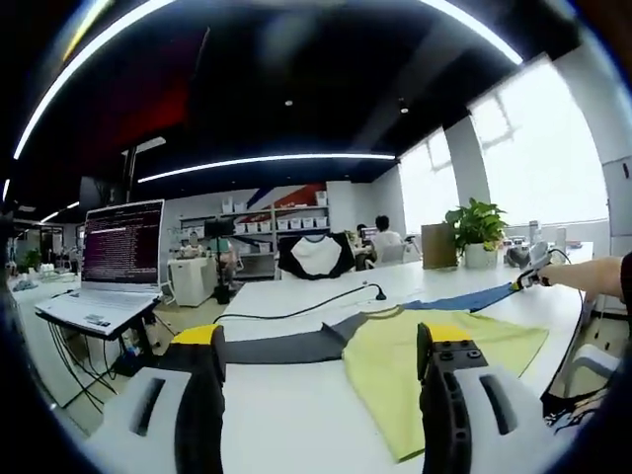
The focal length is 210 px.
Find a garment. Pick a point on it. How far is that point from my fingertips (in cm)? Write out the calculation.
Where the fingertips would meet: at (319, 314), depth ≈ 12.4 cm
Garment: at (321, 259), depth ≈ 129.4 cm
Forward = object depth − fingertip depth = 129.4 − 12.4 = 117.0 cm
Right of the fingertips ≈ -1.0 cm
Down from the fingertips ≈ 10.5 cm
Distance = √(forward² + right² + down²) = √(117.0² + (-1.0)² + 10.5²) = 117.5 cm
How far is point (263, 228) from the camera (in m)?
5.242
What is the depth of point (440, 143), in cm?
296.2
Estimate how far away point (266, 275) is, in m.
5.175
